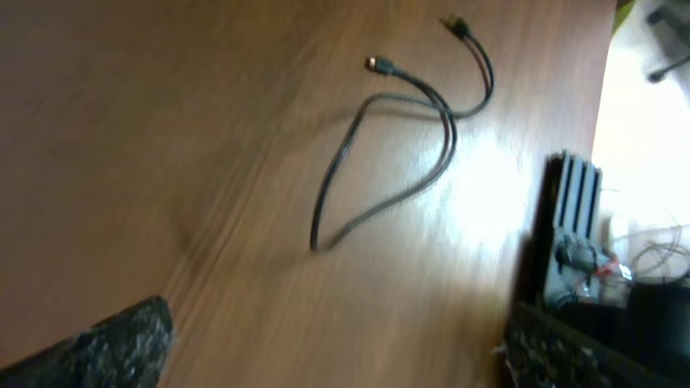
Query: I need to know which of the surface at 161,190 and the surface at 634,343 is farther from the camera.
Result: The surface at 161,190
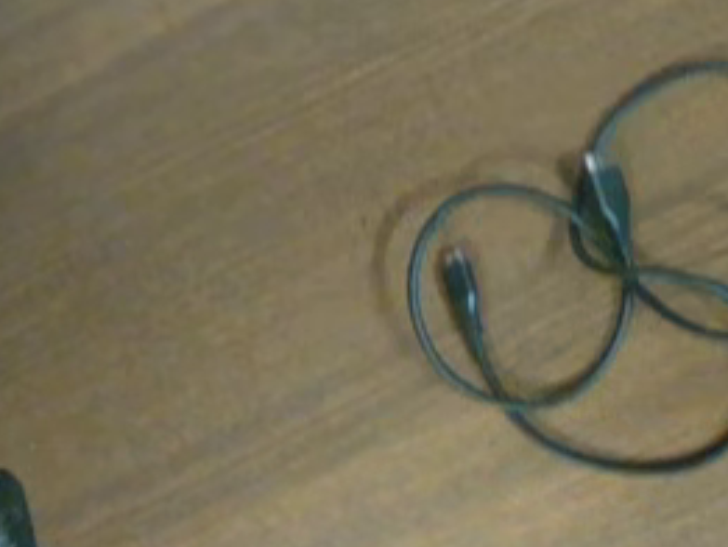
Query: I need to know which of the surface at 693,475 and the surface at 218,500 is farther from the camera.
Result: The surface at 218,500
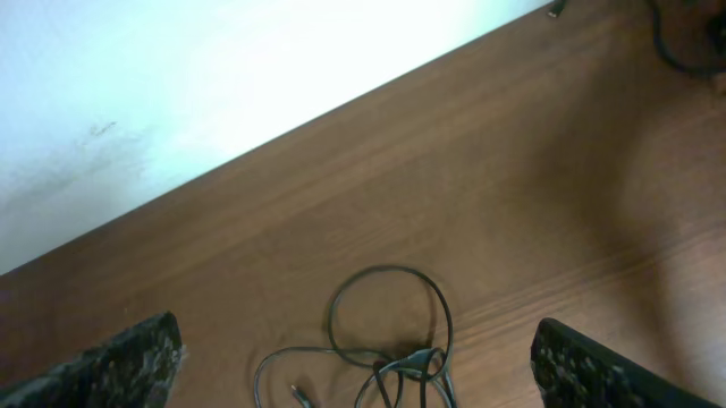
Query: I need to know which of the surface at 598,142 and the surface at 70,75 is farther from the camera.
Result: The surface at 598,142
